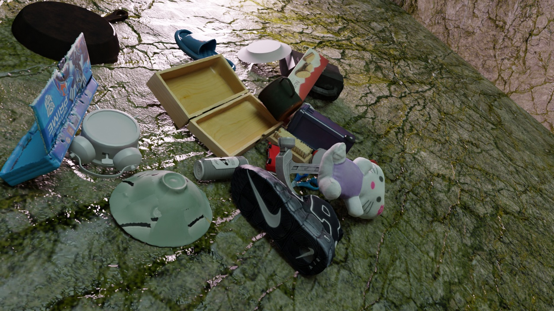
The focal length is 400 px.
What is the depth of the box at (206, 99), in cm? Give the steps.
Opposite edges: (177, 66), (249, 149)
Actual span across the view ≈ 26.1 cm
Span in pixels = √((249 - 177)² + (149 - 66)²) = 110 px
Distance = focal length × actual span / span in pixels = 400 × 26.1 / 110 = 94.9 cm
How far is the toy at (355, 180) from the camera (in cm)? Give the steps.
Opposite edges: (320, 162), (384, 204)
Actual span across the view ≈ 16.3 cm
Span in pixels = √((384 - 320)² + (204 - 162)²) = 77 px
Distance = focal length × actual span / span in pixels = 400 × 16.3 / 77 = 84.7 cm
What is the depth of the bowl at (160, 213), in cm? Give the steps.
Opposite edges: (110, 210), (211, 210)
Actual span across the view ≈ 17.0 cm
Span in pixels = 211 - 110 = 101 px
Distance = focal length × actual span / span in pixels = 400 × 17.0 / 101 = 67.3 cm
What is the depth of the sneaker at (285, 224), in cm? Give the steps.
Opposite edges: (236, 167), (330, 263)
Actual span across the view ≈ 25.8 cm
Span in pixels = √((330 - 236)² + (263 - 167)²) = 134 px
Distance = focal length × actual span / span in pixels = 400 × 25.8 / 134 = 77.0 cm
